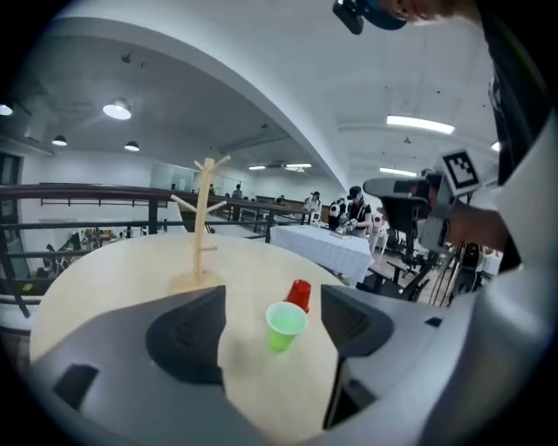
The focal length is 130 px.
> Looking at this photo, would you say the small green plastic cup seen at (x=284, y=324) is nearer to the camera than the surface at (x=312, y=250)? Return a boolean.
true
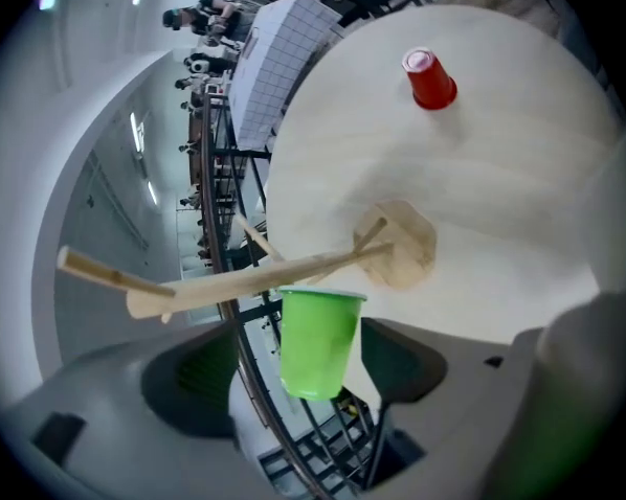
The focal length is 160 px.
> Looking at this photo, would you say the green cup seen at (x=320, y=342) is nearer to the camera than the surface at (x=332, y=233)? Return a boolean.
true
